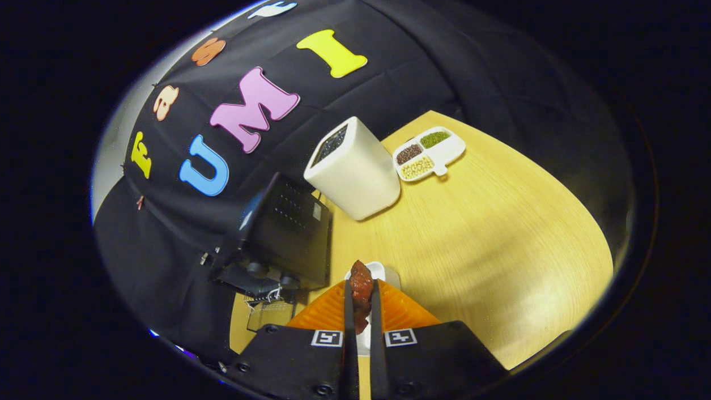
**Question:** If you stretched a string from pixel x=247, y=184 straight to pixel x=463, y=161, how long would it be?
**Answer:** 86.9 cm.

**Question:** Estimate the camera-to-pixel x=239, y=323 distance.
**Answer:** 48.5 cm.

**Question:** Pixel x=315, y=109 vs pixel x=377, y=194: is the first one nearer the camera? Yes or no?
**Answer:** No.

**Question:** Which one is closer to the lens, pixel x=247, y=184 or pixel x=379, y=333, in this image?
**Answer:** Pixel x=379, y=333.

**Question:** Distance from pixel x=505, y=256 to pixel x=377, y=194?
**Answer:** 22.1 cm.

